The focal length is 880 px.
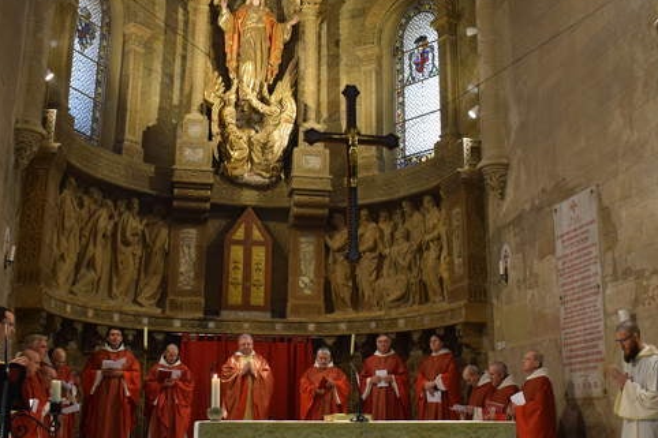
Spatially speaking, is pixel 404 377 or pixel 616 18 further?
pixel 404 377

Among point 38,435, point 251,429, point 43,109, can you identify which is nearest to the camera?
point 251,429

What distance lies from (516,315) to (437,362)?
1.61 meters

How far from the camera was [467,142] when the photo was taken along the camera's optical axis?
14.1 m

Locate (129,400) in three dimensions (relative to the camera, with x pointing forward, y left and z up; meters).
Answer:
(12.91, 2.90, -2.63)

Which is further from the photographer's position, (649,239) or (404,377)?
(404,377)

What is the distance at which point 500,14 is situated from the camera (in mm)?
14027

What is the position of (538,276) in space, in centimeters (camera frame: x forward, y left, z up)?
(1210, -288, -79)

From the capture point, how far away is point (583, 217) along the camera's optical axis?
10970 mm

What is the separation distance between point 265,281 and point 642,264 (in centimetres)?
790

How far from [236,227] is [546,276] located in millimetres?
6293

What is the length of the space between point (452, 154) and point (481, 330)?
9.83 ft

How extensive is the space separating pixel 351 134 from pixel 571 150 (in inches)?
116

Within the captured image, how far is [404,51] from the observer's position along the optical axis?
1744cm

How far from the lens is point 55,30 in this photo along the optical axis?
1456 cm

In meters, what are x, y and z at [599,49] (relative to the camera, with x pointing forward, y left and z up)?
(10.91, -3.39, 2.12)

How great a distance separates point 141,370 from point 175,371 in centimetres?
191

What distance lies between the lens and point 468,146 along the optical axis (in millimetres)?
14065

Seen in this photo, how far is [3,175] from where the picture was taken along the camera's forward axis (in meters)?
11.1

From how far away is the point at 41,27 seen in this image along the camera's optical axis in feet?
41.2

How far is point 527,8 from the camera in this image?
13144 mm

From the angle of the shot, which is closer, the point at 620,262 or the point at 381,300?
the point at 620,262

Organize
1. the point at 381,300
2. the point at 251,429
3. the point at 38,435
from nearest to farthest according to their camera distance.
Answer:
1. the point at 251,429
2. the point at 38,435
3. the point at 381,300
